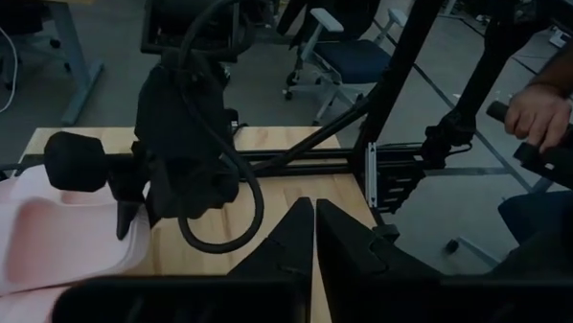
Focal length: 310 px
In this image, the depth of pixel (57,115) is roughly 7 ft.
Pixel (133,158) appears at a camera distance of 1 ft.
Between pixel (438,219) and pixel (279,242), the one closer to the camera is pixel (279,242).
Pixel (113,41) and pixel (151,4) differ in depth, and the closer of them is pixel (151,4).
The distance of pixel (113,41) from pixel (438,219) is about 10 ft.
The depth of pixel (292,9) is 7 ft.
